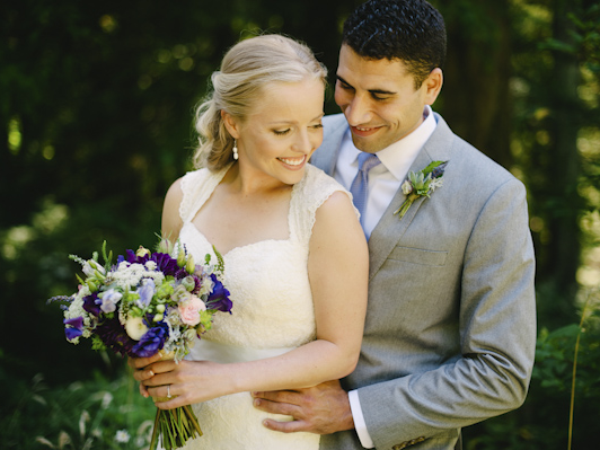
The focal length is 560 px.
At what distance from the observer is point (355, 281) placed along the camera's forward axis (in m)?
2.17

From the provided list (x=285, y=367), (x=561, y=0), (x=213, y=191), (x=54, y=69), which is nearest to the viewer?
(x=285, y=367)

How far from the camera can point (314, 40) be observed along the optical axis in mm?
4972

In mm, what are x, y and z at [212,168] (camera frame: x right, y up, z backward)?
(-413, 267, -2654)

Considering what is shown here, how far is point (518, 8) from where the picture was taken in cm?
665

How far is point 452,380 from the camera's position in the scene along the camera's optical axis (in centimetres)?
222

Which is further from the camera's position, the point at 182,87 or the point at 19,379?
the point at 182,87

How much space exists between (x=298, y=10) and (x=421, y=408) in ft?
12.3

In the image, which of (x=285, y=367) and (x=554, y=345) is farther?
(x=554, y=345)

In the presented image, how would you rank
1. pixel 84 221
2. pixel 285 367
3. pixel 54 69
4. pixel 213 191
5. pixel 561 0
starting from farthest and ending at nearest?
pixel 84 221
pixel 561 0
pixel 54 69
pixel 213 191
pixel 285 367

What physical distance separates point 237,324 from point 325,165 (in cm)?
93

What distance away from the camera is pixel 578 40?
8.48 feet

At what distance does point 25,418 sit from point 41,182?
7.65ft

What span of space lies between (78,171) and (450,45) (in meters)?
3.73

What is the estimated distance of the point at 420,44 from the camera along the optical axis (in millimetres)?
2371

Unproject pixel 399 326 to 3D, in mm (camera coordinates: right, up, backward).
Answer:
(413, -420, -2317)

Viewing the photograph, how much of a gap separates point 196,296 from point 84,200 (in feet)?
14.5

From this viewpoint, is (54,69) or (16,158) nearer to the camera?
(54,69)

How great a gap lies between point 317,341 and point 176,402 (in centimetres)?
57

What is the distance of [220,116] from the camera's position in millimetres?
2548

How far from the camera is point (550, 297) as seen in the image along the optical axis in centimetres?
616

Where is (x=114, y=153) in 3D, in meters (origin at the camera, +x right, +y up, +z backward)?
(-1.85, 0.71, -5.61)

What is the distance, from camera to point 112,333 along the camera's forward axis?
1.88 meters
